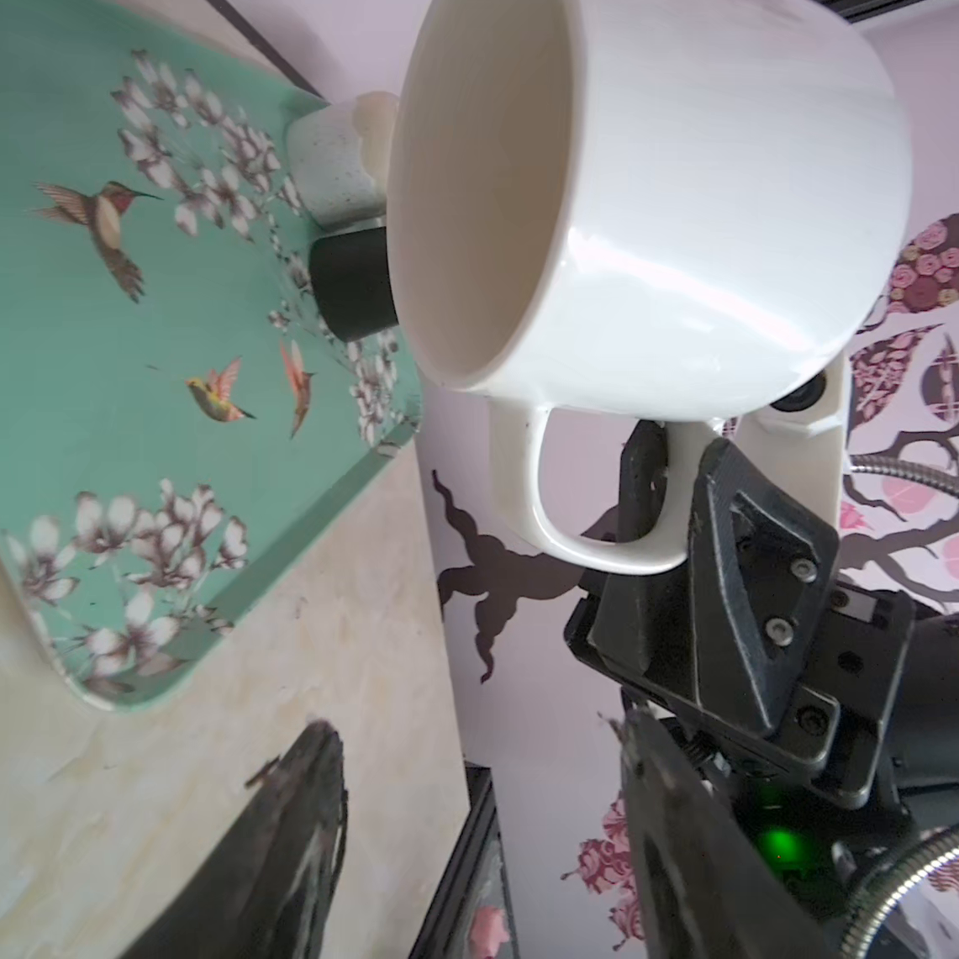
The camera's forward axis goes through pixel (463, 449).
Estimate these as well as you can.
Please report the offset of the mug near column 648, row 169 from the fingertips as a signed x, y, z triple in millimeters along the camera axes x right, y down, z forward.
(29, -90, -3)

